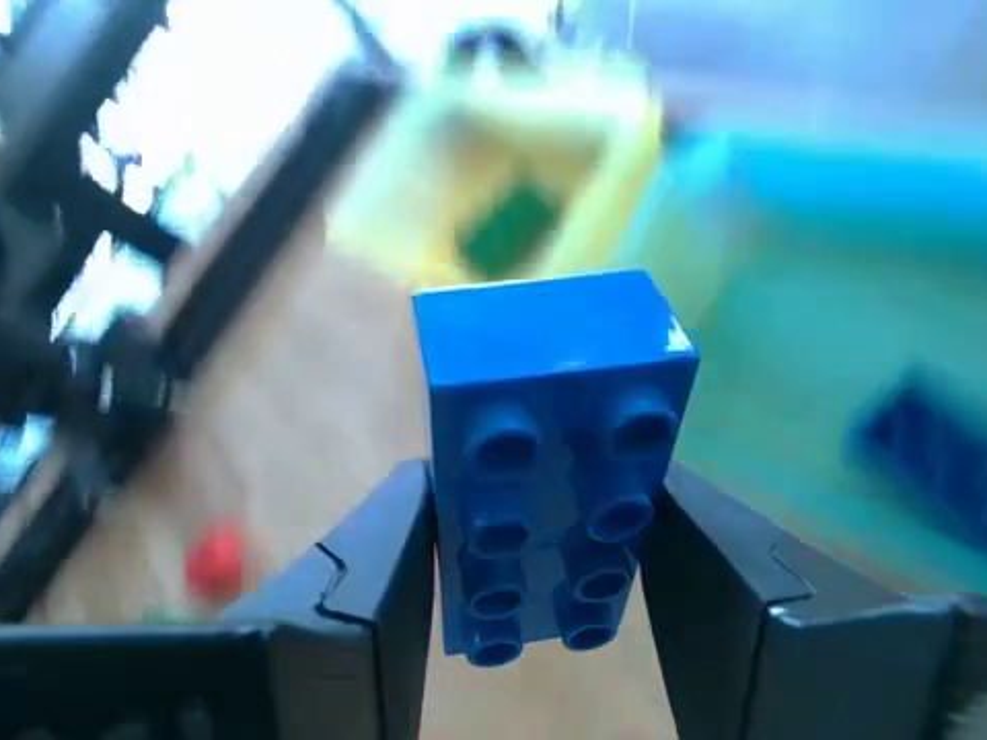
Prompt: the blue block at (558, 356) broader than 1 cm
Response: Yes

